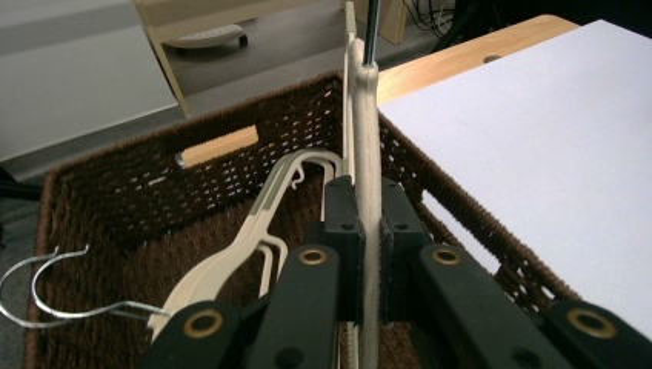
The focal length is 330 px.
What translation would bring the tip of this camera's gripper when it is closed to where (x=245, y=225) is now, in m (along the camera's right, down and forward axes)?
(-0.079, 0.027, 0.172)

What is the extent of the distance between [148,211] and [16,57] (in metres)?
1.138

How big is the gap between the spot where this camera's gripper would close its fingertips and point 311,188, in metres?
0.268

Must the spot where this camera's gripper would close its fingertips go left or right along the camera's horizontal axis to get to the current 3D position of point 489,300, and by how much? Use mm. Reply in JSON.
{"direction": "right", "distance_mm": 20}

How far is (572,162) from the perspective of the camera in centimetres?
40.4

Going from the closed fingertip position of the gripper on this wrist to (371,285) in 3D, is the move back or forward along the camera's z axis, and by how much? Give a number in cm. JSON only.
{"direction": "back", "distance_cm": 2.8}

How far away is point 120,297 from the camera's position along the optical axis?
0.292 meters

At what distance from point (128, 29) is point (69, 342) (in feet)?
4.103

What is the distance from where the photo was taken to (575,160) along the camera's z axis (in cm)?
40.5

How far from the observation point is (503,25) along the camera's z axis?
1.470 m

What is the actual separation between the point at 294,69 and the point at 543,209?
1.504m

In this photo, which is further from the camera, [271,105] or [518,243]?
[271,105]

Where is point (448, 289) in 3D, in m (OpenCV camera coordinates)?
(0.023, 0.020, 0.063)

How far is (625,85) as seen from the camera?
1.649 feet

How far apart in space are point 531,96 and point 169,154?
496 millimetres

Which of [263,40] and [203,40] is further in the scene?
[263,40]

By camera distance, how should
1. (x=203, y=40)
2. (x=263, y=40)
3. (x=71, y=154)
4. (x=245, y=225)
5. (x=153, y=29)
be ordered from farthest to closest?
(x=263, y=40) > (x=203, y=40) > (x=71, y=154) > (x=153, y=29) > (x=245, y=225)

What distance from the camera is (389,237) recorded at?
8.1cm

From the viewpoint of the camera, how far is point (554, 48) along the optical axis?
1.894 ft

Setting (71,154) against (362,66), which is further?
(71,154)

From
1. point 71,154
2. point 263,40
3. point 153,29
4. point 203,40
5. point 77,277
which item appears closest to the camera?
point 77,277

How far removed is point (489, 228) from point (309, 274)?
0.177 metres

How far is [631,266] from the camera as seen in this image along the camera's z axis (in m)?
0.315

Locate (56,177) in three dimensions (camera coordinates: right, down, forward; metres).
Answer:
(-0.204, -0.005, 0.250)

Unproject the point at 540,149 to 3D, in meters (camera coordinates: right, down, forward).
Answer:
(0.270, -0.044, 0.418)

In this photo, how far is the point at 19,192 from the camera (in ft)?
3.530

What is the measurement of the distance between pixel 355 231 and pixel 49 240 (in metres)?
0.233
